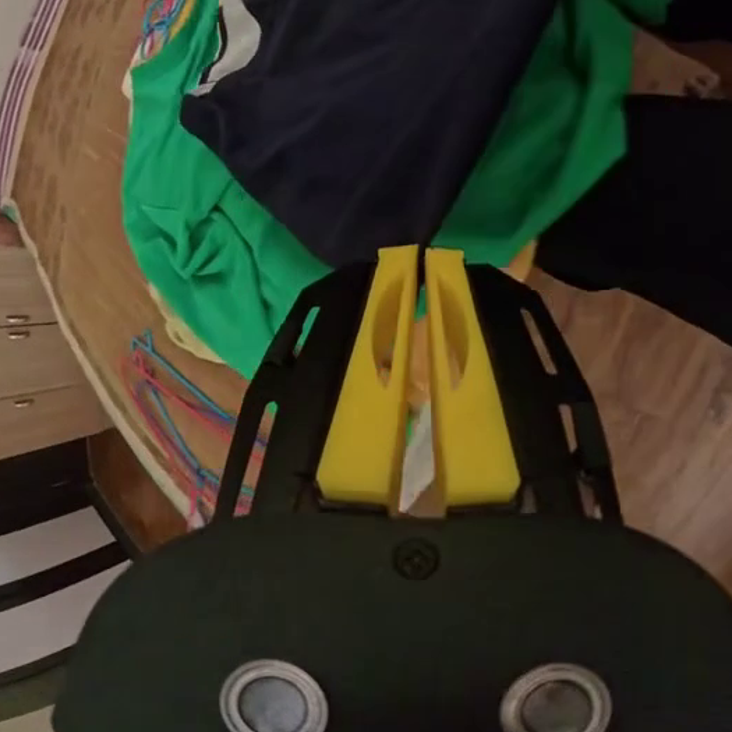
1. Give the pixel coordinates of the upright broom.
Upright broom not found
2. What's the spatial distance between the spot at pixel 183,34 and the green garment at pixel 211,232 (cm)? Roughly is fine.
29 centimeters
